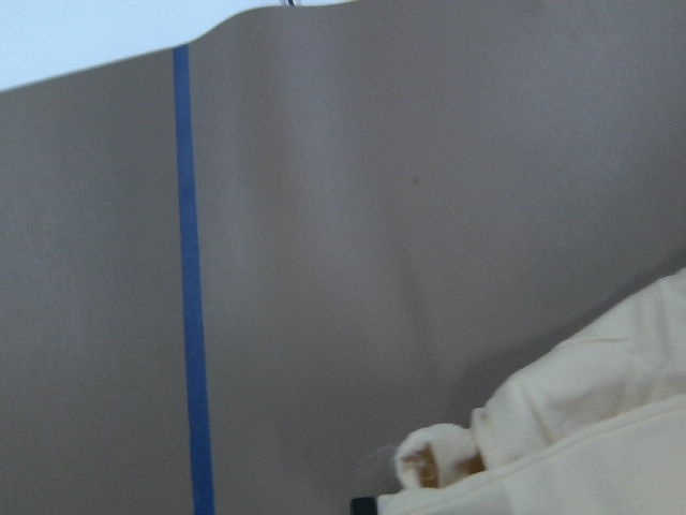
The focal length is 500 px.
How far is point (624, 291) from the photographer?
8.48 inches

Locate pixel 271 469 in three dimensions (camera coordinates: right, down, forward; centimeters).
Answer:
(-3.2, 9.3, 22.1)

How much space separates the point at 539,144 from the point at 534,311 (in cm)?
8.3

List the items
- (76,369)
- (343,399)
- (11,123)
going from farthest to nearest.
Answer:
(11,123)
(76,369)
(343,399)

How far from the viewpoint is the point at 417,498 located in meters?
0.179

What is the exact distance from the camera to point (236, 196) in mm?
265

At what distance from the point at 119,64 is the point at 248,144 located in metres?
0.110

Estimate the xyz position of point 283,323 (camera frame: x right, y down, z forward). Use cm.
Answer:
(-2.9, 3.0, 24.0)

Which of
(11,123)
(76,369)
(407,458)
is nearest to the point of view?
(407,458)

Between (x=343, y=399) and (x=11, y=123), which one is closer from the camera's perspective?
(x=343, y=399)

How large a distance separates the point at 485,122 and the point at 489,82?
24 millimetres

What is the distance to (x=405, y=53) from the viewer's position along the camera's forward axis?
0.272 metres

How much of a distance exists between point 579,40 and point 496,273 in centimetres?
13.2

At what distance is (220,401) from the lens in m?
0.234

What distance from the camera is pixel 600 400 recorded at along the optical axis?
0.188 meters

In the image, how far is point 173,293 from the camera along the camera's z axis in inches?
10.06

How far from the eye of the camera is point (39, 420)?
0.817ft

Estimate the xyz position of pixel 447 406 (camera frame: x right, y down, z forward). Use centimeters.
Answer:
(4.5, 6.3, 21.5)

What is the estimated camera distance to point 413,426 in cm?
21.5

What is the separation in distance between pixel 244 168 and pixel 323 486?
163mm

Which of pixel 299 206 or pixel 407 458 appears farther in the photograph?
pixel 299 206

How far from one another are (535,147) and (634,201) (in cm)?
5.0

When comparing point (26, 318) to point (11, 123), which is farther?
point (11, 123)
